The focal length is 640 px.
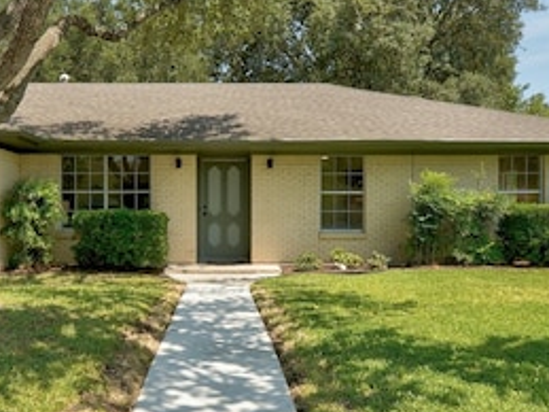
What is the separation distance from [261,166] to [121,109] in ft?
12.7

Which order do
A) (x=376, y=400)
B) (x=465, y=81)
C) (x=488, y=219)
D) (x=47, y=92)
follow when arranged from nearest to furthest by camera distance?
(x=376, y=400) → (x=488, y=219) → (x=47, y=92) → (x=465, y=81)

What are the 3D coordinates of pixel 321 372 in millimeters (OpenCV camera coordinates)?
(375, 1396, 5387)

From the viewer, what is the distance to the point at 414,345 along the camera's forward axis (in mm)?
6162

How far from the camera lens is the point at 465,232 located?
42.6ft

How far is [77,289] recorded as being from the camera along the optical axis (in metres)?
9.42

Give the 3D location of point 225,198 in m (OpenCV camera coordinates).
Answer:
(-1.09, -0.16, 13.74)

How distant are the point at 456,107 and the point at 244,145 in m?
6.59

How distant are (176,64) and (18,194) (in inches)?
677

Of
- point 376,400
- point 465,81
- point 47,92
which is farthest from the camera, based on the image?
point 465,81

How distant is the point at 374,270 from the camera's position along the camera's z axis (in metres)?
12.5

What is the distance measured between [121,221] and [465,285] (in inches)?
242

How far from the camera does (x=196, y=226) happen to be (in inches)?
533

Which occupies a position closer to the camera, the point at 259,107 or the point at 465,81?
the point at 259,107

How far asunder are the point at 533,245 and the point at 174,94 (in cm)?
908

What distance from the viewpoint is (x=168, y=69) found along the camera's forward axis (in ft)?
92.2

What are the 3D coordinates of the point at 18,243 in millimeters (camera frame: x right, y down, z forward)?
(-5021, 723, 12011)

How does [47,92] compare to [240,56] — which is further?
[240,56]

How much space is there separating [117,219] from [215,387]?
7.39 metres

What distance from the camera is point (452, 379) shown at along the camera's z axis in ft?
16.7

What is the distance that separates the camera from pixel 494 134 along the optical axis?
13.8 m

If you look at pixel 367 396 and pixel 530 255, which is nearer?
pixel 367 396

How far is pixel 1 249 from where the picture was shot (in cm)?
1198
